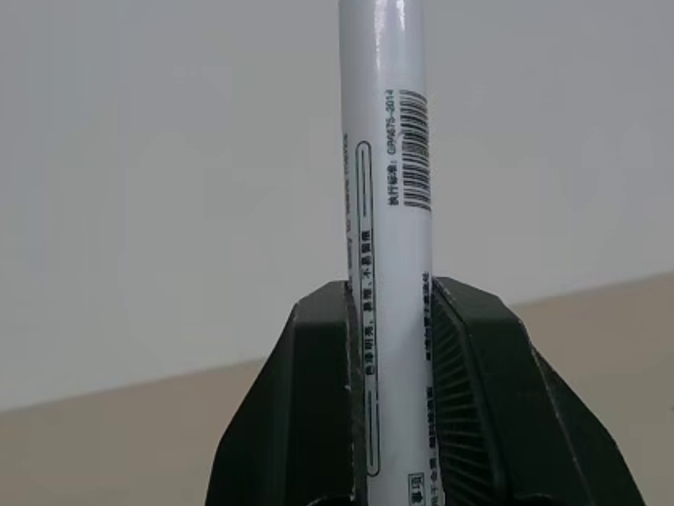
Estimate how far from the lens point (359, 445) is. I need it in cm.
6.4 centimeters.
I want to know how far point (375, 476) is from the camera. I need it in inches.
3.4 inches.
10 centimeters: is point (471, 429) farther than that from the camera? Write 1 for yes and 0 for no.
0
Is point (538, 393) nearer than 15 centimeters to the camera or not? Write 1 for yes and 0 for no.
1
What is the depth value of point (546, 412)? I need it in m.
0.065 meters.
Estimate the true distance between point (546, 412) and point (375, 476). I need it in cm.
3.2 centimeters.
